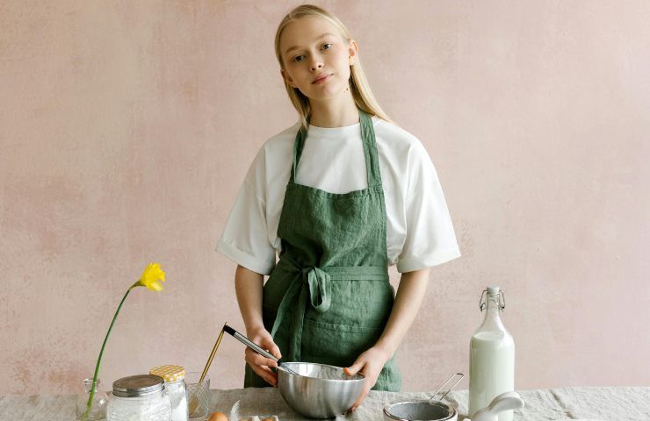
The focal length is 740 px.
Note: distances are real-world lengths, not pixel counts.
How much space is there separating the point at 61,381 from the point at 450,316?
135 centimetres

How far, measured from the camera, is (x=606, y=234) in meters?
2.45

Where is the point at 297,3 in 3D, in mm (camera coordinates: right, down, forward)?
(-92, -685, 2443)

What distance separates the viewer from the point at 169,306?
2.49m

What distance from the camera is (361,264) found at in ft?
5.29

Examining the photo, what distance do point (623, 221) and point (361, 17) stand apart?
1097mm

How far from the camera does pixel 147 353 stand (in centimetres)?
250

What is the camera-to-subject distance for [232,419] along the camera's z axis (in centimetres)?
121

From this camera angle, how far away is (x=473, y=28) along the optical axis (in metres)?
2.40

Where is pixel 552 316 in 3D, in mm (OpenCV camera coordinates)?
(764, 356, 2480)

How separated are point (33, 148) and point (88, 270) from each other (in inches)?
17.6

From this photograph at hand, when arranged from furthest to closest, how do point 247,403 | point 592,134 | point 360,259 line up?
point 592,134
point 360,259
point 247,403

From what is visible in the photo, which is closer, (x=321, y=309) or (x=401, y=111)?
(x=321, y=309)

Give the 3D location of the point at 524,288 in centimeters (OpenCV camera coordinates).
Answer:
(67, 26, 247)

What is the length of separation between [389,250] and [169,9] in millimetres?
1270

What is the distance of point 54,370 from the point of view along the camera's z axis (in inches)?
99.6

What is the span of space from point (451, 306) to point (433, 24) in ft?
3.07

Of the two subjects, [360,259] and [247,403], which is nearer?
[247,403]

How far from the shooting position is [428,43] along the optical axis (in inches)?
95.0

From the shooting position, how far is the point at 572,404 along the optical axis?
1326mm

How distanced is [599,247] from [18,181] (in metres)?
1.95

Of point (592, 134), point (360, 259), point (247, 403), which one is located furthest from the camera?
point (592, 134)

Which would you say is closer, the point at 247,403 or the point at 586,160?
the point at 247,403
